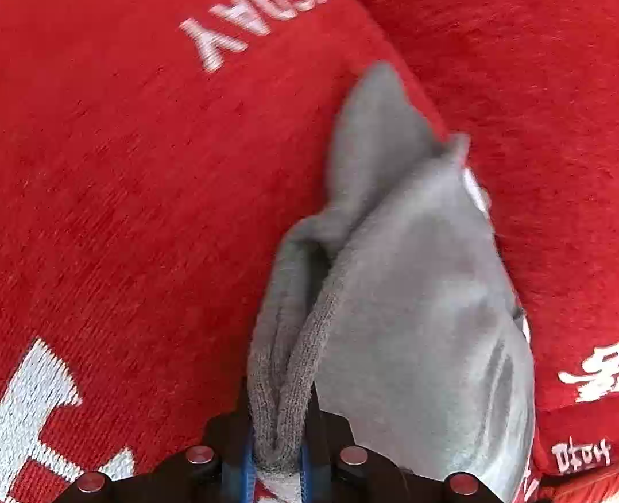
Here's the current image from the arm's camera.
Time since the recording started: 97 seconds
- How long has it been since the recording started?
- It has been 97 seconds since the recording started.
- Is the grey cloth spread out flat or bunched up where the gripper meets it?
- It is bunched up and folded there.
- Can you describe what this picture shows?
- A close-up view shows a dark gripper at the bottom edge holding a piece of grey fabric. Around it is red textile with white lettering and other white markings.
- How far does pixel (468,177) lie from the point of view of this shot? Tell me briefly.
- Roughly 32.1 cm from the viewpoint.
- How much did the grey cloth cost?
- Can't tell from the photo.
- What's the distance to the red plush blanket at pixel (58,179) from the camera position? Answer in a sentence.
- Its depth is about 9.5 cm.
